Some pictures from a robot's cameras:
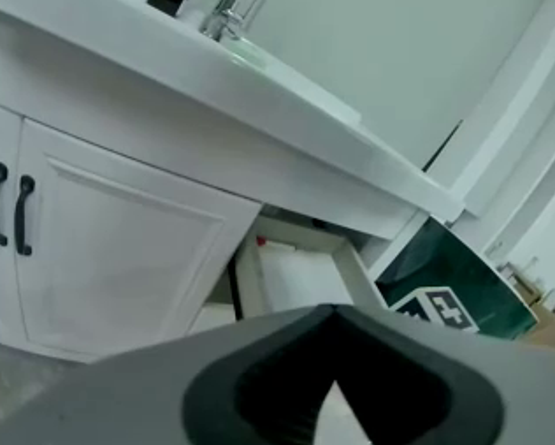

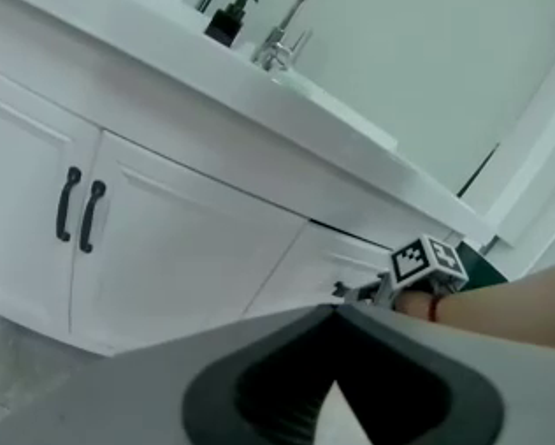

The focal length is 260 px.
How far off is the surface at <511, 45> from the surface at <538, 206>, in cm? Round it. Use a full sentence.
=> The segment joining the surface at <538, 206> and the surface at <511, 45> has a length of 138 centimeters.
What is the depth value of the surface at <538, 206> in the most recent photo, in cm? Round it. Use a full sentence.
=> The surface at <538, 206> in the most recent photo sits 145 centimeters from the camera.
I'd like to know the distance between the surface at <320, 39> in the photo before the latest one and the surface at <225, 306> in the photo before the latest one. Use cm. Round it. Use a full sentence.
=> Between the surface at <320, 39> in the photo before the latest one and the surface at <225, 306> in the photo before the latest one, the distance is 87 centimeters.
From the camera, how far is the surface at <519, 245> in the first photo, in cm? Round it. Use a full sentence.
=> The distance from the camera to the surface at <519, 245> in the first photo is 210 centimeters.
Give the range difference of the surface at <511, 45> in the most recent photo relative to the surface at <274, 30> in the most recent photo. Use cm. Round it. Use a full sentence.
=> Measured from the camera, the surface at <511, 45> in the most recent photo sits behind the surface at <274, 30> in the most recent photo by 23 centimeters.
